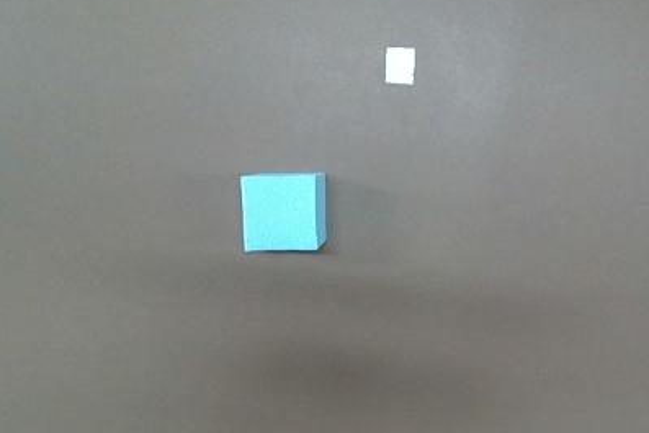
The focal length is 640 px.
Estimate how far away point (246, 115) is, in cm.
55.0
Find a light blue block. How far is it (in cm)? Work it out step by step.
Location: (283, 205)
Edges: (242, 212), (324, 212)
Size in the image = 324 - 242 = 82 px
Real size ≈ 6.5 cm
Distance = focal length * real size / size in the image = 640 * 6.5 / 82 = 50.7 cm
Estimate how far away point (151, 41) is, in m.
0.541
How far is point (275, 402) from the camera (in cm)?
58.6
